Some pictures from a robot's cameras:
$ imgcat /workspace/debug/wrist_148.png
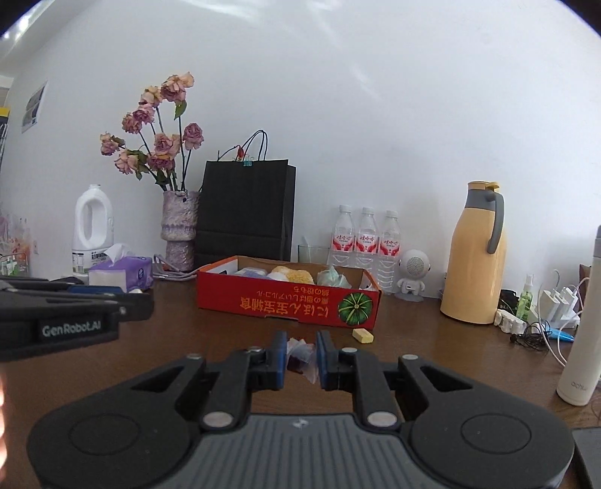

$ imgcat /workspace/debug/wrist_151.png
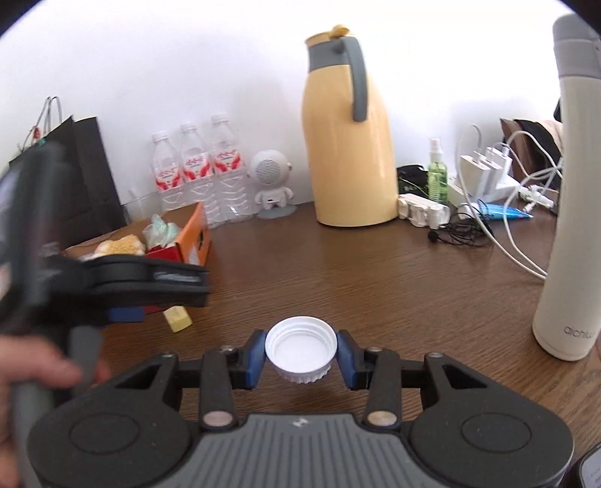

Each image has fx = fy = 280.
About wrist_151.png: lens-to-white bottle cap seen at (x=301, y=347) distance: 5.2 inches
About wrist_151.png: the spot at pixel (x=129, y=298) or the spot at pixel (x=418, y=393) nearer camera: The spot at pixel (x=129, y=298)
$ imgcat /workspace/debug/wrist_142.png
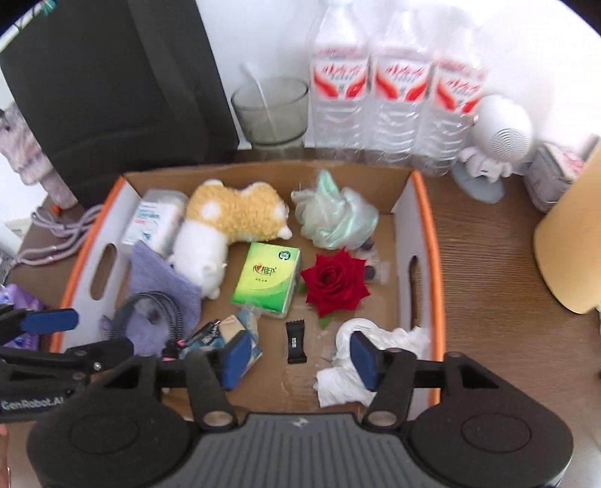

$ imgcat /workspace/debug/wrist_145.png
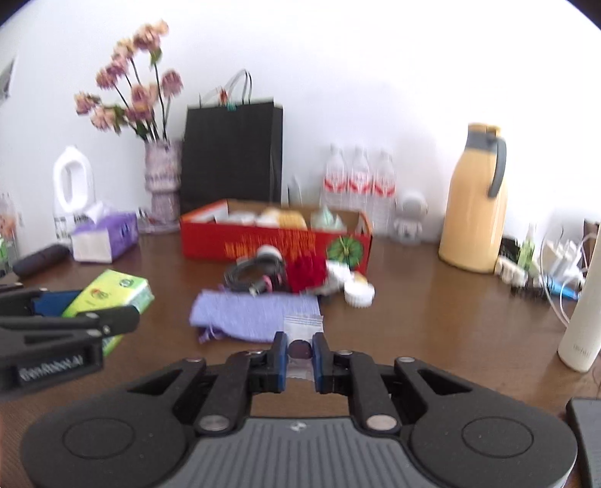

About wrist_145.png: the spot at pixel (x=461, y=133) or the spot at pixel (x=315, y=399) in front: The spot at pixel (x=315, y=399)
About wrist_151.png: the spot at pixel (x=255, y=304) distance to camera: 10.8 inches
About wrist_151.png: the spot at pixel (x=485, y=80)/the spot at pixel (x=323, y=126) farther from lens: The spot at pixel (x=485, y=80)
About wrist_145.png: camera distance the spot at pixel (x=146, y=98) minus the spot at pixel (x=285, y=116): -6.0 inches
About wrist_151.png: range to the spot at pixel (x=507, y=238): 11.9 inches
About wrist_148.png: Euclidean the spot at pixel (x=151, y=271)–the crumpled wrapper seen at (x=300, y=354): 21.9 inches
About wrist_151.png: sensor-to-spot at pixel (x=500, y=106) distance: 21.6 inches
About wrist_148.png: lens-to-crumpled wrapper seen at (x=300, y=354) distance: 5.2 inches
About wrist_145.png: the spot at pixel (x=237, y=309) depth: 11.8 inches
